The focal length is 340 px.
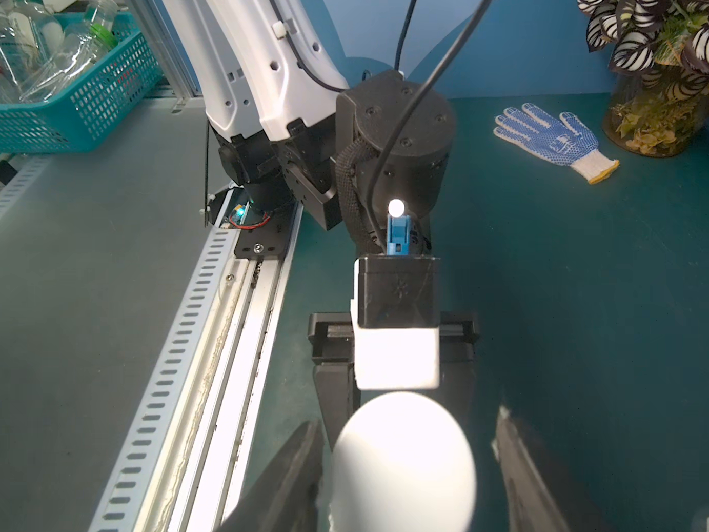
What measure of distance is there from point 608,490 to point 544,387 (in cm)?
9.6

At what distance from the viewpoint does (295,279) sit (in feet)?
1.600

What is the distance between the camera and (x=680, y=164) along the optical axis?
50.3cm

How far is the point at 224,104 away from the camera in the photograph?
0.398 m

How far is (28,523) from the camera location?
1.237 ft

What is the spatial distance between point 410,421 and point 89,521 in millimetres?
414

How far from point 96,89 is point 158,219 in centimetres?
29.5

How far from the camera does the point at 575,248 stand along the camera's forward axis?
1.467 ft

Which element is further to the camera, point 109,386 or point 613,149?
point 613,149

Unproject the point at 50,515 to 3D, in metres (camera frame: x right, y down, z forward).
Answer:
(-0.273, 0.212, 0.378)

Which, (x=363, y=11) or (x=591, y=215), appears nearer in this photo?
(x=591, y=215)

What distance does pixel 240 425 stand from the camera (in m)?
0.395

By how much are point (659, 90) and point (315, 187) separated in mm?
556

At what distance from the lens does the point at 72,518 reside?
37.3 cm

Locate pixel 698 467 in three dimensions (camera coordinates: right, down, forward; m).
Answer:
(0.330, 0.181, 0.295)

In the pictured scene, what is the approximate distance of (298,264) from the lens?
500 mm

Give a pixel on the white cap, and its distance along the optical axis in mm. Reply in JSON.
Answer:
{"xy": [405, 478], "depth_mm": 84}

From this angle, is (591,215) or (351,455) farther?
(591,215)
